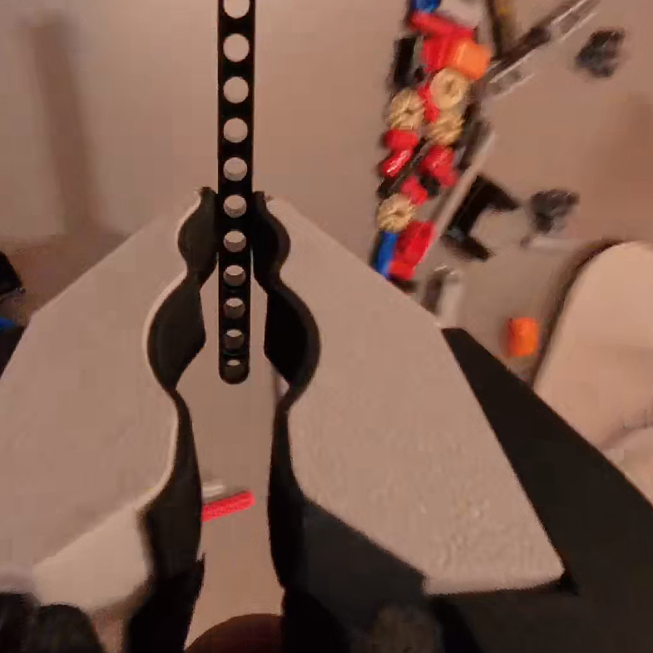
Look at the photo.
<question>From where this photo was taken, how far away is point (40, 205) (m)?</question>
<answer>Approximately 0.166 metres.</answer>
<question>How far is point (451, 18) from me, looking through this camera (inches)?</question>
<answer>Estimated at 8.3 inches.</answer>
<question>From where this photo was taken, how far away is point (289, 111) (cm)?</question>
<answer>Approximately 19.6 centimetres.</answer>
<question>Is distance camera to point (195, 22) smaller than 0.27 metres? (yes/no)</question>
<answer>yes</answer>
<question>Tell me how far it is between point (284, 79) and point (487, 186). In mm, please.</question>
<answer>84 millimetres or so.</answer>
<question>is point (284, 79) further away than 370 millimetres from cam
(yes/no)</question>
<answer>no</answer>
